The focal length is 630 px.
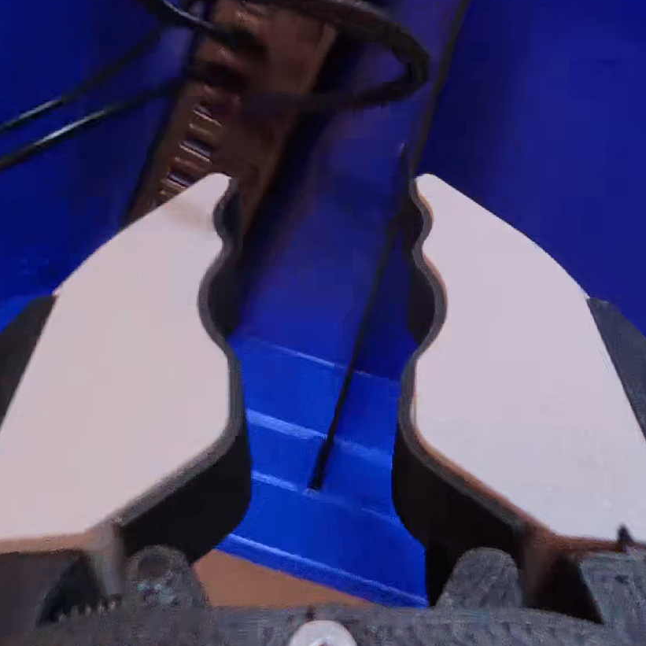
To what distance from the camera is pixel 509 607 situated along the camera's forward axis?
0.202 feet

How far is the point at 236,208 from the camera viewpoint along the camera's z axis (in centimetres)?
12.1

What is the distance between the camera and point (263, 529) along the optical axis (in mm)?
186

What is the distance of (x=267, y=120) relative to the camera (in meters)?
0.213

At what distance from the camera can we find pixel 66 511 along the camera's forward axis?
0.225 feet

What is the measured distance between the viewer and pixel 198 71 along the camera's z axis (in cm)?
20.3

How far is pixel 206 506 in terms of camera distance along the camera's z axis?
76mm

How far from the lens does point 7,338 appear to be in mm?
87

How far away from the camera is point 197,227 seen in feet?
0.351
